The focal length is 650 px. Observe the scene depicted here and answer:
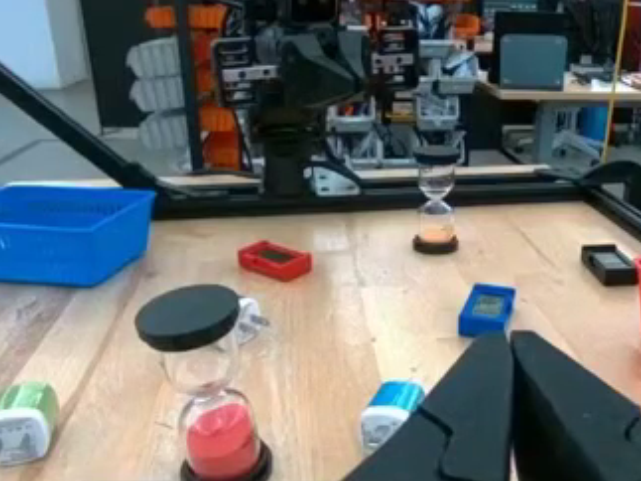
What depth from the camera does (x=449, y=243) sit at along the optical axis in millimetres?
541

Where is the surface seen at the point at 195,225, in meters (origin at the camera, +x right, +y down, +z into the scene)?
(-0.110, -0.013, 0.618)

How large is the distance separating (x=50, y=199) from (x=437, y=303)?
339mm

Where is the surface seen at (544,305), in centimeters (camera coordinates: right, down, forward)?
(16.2, 4.7, 44.2)

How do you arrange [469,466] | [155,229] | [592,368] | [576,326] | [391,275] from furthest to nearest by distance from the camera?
[155,229], [391,275], [576,326], [592,368], [469,466]

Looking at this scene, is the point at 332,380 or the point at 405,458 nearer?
the point at 405,458

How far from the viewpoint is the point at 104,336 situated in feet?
1.46

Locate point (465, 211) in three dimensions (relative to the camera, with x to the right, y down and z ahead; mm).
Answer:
(144, -29, 623)

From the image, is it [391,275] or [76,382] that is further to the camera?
[391,275]

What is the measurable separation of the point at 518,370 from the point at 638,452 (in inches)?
1.03

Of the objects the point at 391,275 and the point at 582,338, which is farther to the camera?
the point at 391,275

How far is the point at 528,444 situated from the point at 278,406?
11.51 inches

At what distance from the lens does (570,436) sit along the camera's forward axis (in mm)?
65

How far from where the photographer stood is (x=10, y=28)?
13.117 feet

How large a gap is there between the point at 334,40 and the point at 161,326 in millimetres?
309

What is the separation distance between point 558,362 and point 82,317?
1.408ft

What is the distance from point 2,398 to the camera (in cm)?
35.5

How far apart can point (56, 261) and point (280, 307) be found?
0.17m

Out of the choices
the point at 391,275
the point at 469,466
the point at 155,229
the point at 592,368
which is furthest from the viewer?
the point at 155,229

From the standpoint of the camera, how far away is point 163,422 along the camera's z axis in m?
0.36

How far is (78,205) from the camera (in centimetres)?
58.4

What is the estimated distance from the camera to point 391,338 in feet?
1.37

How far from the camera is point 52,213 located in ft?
1.93
